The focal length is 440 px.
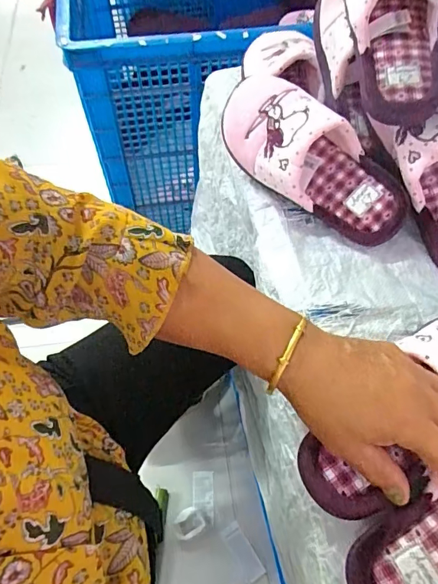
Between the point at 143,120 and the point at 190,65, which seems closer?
the point at 190,65

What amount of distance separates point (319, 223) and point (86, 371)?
0.331 metres

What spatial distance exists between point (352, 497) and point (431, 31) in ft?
1.445

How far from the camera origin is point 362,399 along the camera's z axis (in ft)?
0.960

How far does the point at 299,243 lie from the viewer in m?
0.484

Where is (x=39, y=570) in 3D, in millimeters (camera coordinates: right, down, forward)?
(-92, 142, 224)

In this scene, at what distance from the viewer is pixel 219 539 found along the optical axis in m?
0.788

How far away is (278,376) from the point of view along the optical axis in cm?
30.5

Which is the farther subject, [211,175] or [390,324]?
[211,175]

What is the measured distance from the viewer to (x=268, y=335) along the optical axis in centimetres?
30.3

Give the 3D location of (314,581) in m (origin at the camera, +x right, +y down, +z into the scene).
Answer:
(0.087, 0.264, 0.399)

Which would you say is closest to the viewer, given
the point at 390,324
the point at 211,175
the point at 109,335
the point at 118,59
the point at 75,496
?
the point at 75,496

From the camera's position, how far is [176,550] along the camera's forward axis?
2.539ft

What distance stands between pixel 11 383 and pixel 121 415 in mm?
337

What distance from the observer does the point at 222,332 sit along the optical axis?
30.7 cm

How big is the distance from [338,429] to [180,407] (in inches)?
12.35

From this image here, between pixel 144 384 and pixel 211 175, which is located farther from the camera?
pixel 211 175

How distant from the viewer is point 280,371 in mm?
302

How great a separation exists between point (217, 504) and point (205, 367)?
1.305ft

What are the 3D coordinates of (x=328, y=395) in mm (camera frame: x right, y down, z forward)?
(75, 71, 298)

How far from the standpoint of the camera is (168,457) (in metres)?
0.857

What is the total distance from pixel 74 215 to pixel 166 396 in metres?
0.334

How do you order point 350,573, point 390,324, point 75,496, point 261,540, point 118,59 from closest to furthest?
point 75,496 → point 350,573 → point 390,324 → point 118,59 → point 261,540
